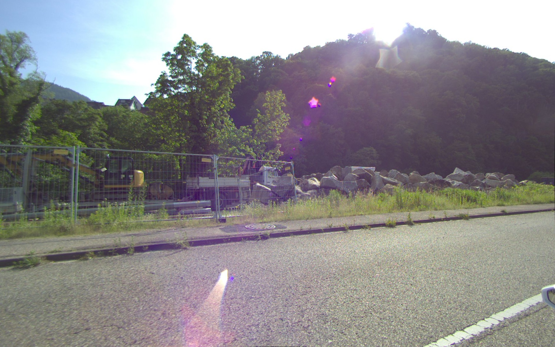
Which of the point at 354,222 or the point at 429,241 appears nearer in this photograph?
the point at 429,241

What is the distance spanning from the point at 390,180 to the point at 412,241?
10638 millimetres

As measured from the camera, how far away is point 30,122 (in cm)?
2136

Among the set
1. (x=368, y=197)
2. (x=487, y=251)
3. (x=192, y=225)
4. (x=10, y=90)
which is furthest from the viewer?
(x=10, y=90)

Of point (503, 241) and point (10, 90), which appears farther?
point (10, 90)

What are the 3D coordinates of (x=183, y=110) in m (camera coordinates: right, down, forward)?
(-9.91, -6.52, 29.44)

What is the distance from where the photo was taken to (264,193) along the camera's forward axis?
13653 mm

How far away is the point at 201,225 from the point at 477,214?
34.0 ft

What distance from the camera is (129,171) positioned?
17060 millimetres

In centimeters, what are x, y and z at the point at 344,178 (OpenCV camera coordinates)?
(375, 18, 1656)

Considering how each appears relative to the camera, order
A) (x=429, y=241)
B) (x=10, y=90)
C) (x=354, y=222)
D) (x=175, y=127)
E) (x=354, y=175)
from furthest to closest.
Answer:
(x=175, y=127) → (x=10, y=90) → (x=354, y=175) → (x=354, y=222) → (x=429, y=241)

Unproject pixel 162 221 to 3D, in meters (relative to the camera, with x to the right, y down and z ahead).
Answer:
(-3.13, 1.19, 7.59)

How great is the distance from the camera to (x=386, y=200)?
12664 mm

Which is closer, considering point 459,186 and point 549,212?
point 549,212

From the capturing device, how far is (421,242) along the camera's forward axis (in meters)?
6.34

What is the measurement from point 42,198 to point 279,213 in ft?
49.2

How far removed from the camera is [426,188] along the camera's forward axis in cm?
1530

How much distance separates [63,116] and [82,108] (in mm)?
4586

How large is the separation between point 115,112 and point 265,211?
70.0 metres

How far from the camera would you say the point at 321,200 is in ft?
37.0

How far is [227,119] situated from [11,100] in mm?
16454

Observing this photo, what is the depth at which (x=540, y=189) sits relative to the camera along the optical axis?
1956 centimetres

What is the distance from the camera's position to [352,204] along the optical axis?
11825 millimetres
